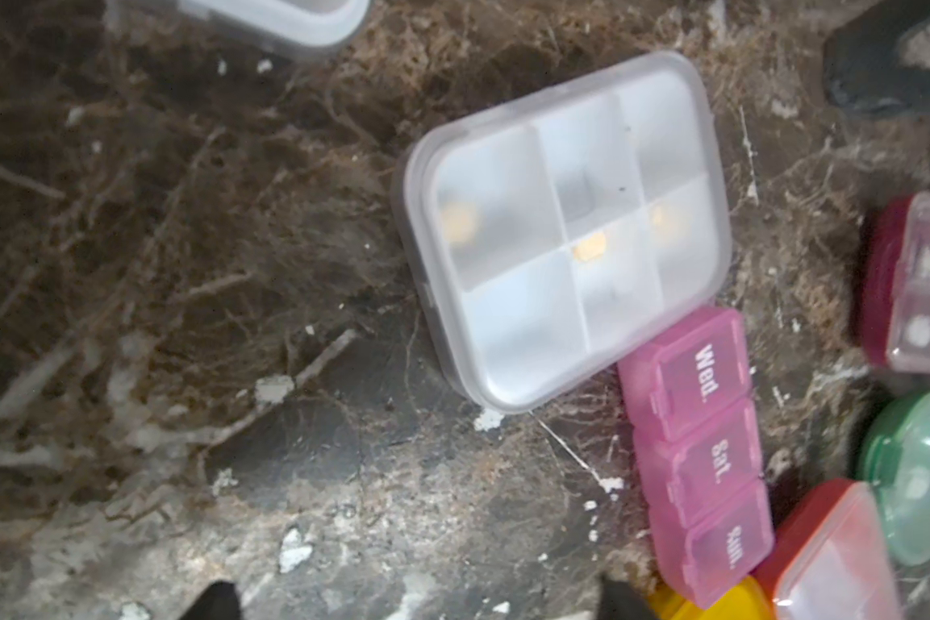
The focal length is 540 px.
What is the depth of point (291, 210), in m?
0.129
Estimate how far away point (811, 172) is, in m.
0.214
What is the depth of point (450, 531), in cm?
15.8
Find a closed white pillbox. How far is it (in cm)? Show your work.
Position in the image: (566, 226)
Endpoints: (526, 96), (618, 360)
Size in the image = sqrt((618 - 526)^2 + (360 - 96)^2) = 280 px
True size: about 7.2 cm
Depth = focal length * true size / size in the image = 540 * 7.2 / 280 = 13.9 cm
